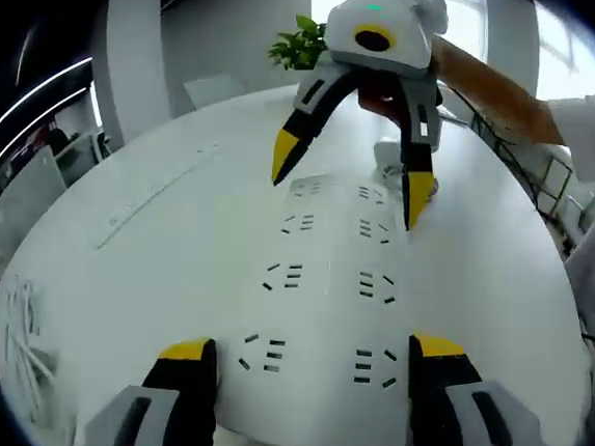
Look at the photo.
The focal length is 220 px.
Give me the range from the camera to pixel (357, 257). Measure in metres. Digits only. 0.119
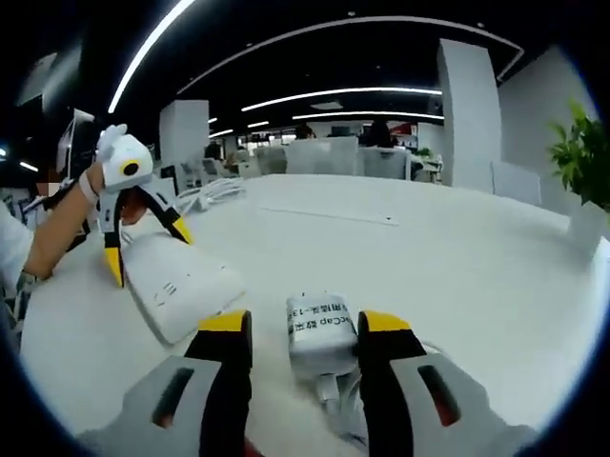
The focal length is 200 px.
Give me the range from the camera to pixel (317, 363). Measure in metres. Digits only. 0.083
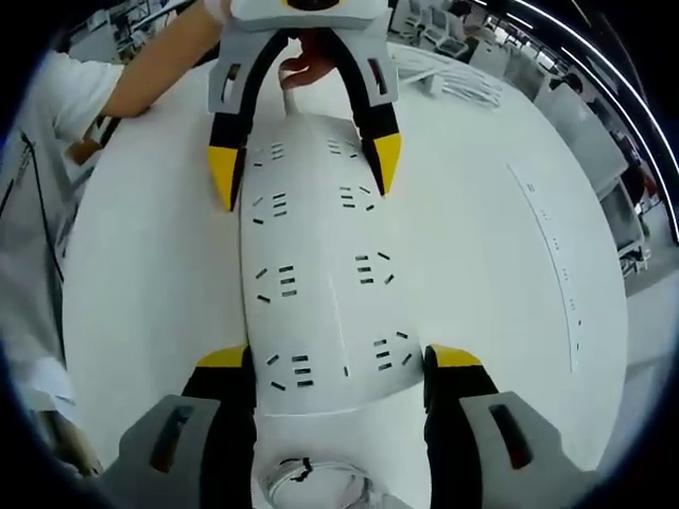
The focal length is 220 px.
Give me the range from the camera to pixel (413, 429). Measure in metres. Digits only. 0.112
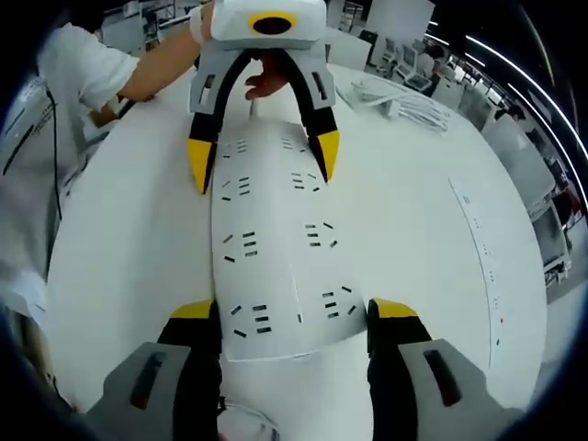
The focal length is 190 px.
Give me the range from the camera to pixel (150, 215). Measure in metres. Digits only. 0.147
